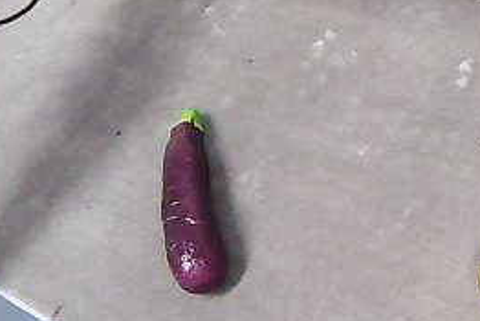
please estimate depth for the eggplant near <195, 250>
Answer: 542 mm.
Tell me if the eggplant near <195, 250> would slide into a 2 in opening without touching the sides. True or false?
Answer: True.
